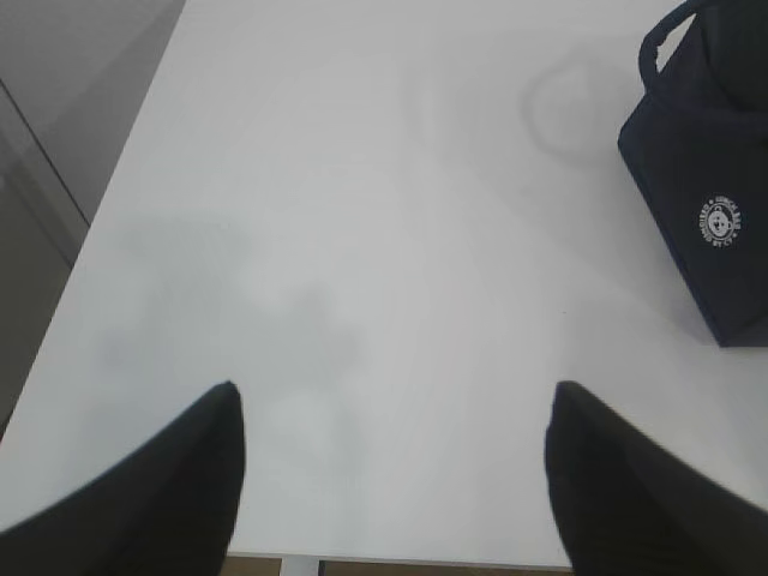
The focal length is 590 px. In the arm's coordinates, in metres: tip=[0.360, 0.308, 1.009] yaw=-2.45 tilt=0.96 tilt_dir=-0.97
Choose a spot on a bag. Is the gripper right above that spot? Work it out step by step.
Bag: at (708, 203)
Going straight down, the gripper lands at: (340, 568)
Error right in the picture: about 0.198 m
Error up in the picture: about 0.188 m
Picture right, in the arm's axes = (cos(yaw), sin(yaw)) = (cos(-2.45), sin(-2.45)) = (-0.770, -0.638)
Picture up, in the arm's axes = (-sin(yaw), cos(yaw)) = (0.638, -0.770)
Move = error right * picture right + error up * picture up = 0.198 * (-0.770, -0.638) + 0.188 * (0.638, -0.770) = (-0.033, -0.271) m
New position = tip + move = (0.360, 0.308) + (-0.033, -0.271) = (0.327, 0.037) m
Distance to move = sqrt((-0.033)^2 + (-0.271)^2) = 0.273 m
Lined up (within 0.02 m)? 0.273 >= 0.02, so no
